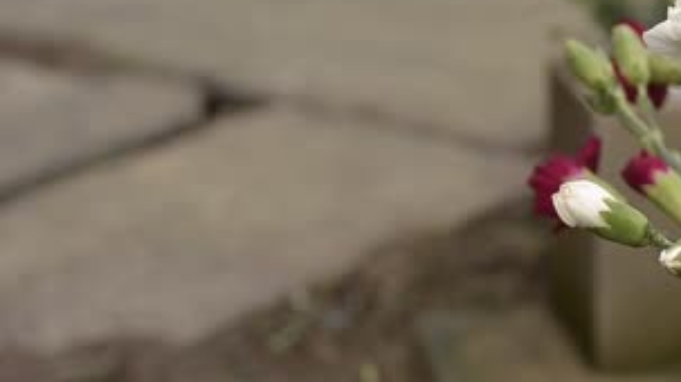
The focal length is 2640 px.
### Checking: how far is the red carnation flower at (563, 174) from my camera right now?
around 93.1 centimeters

